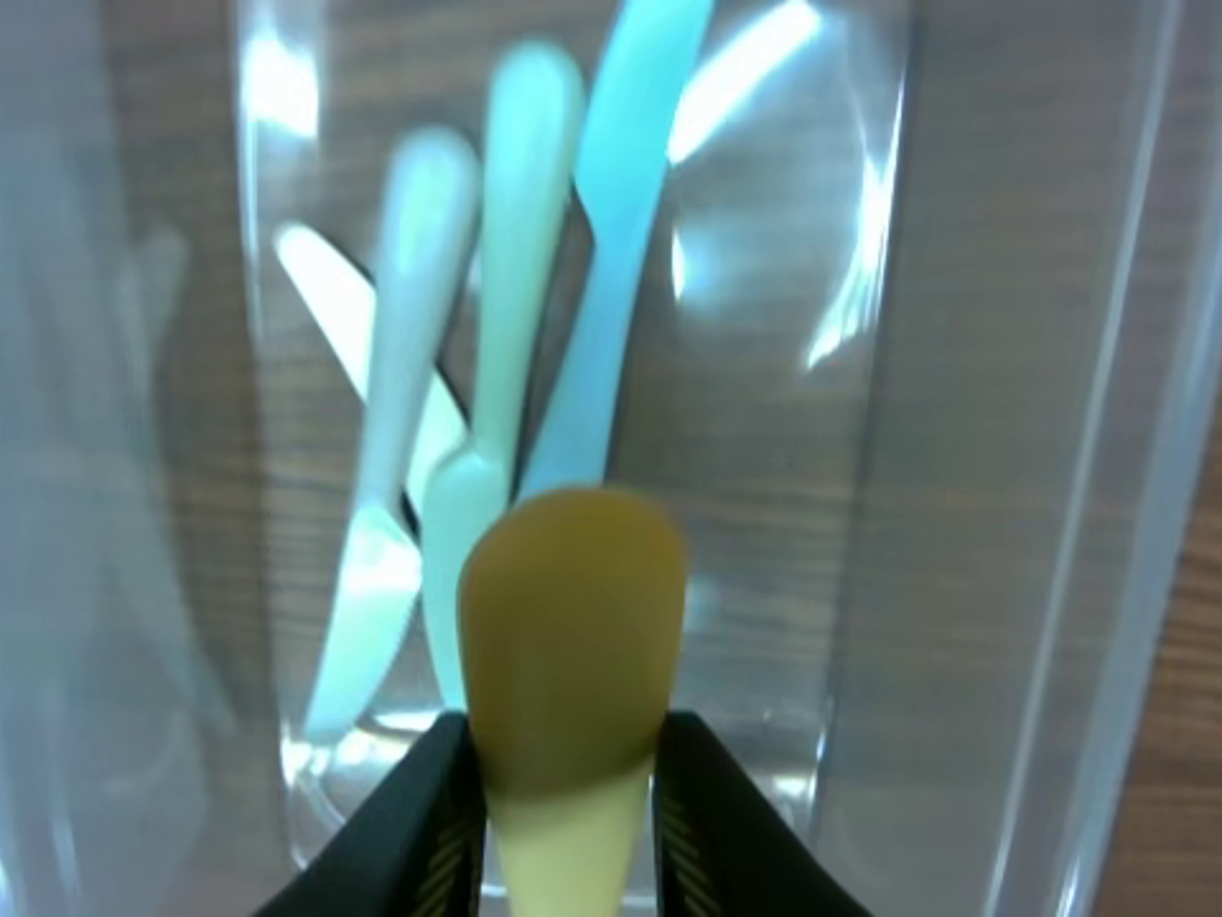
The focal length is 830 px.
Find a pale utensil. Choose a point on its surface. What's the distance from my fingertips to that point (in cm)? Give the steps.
Where the fingertips would meet: pixel (553, 758), depth ≈ 9.5 cm
Pale utensil: pixel (428, 202), depth ≈ 20.0 cm
Forward = object depth − fingertip depth = 20.0 − 9.5 = 10.5 cm
Right of the fingertips ≈ -3.0 cm
Down from the fingertips ≈ -9.6 cm
Total distance = √(forward² + right² + down²) = √(10.5² + (-3.0)² + (-9.6)²) = 14.5 cm
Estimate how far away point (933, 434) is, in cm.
21.0
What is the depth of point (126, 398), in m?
0.227
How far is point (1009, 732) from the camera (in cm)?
23.0
